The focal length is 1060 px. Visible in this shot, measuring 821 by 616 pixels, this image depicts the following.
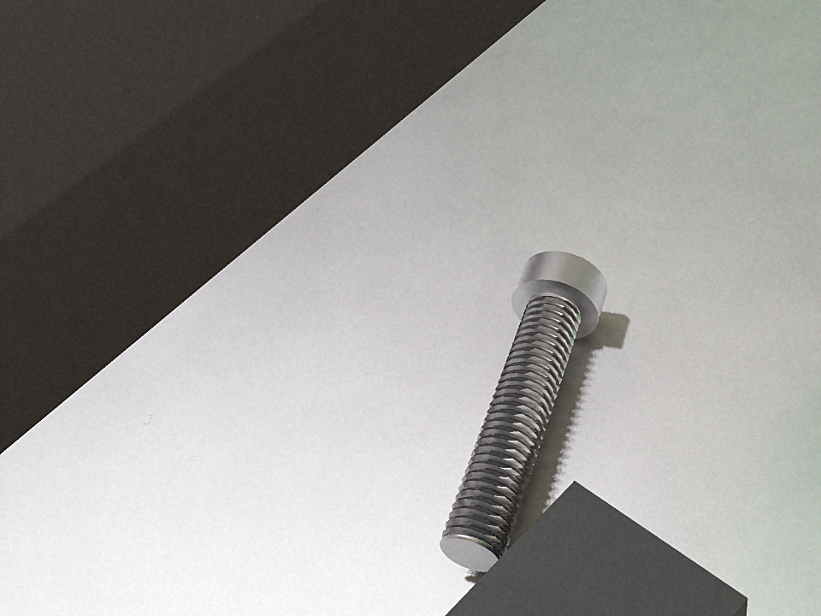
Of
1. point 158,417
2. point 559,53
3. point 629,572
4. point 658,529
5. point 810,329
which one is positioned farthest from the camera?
point 559,53

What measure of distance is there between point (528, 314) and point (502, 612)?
90 mm

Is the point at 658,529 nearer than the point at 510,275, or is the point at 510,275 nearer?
the point at 658,529

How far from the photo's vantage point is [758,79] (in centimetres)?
36.5

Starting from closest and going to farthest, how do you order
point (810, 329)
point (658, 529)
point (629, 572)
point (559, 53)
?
point (629, 572) < point (658, 529) < point (810, 329) < point (559, 53)

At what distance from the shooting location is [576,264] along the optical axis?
29.0cm

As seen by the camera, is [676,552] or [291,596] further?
[291,596]

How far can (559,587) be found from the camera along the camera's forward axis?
228mm

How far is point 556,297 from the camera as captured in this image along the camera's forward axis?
0.289 m

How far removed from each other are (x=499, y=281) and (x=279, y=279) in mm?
72

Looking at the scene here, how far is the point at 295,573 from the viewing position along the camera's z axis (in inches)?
10.63

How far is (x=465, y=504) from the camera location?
0.253m

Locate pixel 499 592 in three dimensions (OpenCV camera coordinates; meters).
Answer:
(0.019, 0.061, 0.230)

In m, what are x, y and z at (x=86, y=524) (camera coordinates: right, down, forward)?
(-0.089, 0.060, 0.293)

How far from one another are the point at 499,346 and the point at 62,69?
0.360 meters

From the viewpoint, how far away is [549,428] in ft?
0.934

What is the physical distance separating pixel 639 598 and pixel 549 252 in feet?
0.344

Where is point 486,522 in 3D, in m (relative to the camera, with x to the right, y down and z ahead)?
(0.018, 0.050, 0.247)

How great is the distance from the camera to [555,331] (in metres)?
0.282

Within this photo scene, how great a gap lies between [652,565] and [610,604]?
0.042 ft

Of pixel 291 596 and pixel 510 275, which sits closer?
pixel 291 596

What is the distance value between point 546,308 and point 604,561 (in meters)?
0.080

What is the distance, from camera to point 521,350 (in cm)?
28.0
